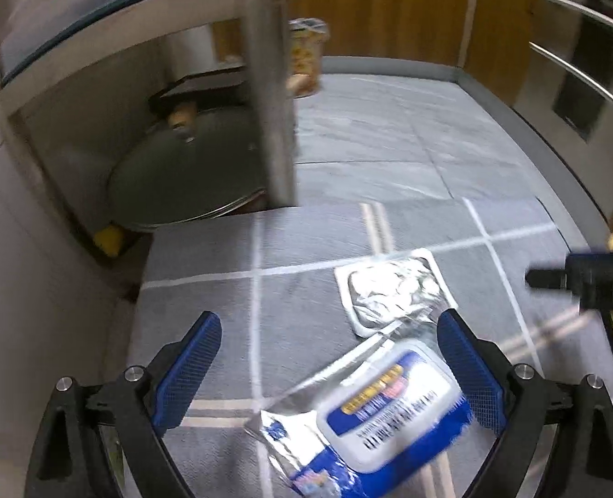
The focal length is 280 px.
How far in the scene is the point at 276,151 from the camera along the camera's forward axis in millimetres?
259

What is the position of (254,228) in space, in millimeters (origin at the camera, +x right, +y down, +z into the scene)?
(-55, -21, 292)

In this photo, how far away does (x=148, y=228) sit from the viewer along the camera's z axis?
311 millimetres

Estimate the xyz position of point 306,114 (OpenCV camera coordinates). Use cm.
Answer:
(-0.6, -46.8, 91.0)

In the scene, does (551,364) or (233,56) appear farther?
(233,56)

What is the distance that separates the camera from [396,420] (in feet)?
0.506

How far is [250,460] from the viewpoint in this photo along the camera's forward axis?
0.532 feet

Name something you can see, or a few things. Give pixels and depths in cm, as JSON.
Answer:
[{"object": "grey checked table cloth", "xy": [311, 304], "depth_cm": 23.9}, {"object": "crumpled foil tray", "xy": [394, 296], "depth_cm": 23.1}]

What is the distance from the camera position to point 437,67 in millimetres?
1099

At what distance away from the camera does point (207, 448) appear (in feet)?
0.544

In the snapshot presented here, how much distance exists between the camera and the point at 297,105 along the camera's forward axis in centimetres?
96.2

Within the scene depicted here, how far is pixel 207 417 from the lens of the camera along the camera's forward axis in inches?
7.17

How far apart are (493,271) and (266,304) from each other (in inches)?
8.93

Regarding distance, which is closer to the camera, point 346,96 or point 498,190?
point 498,190

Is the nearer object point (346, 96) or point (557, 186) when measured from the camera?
point (557, 186)

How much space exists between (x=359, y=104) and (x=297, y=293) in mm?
939

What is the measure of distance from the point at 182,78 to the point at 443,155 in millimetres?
809

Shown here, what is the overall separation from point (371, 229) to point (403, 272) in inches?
2.35
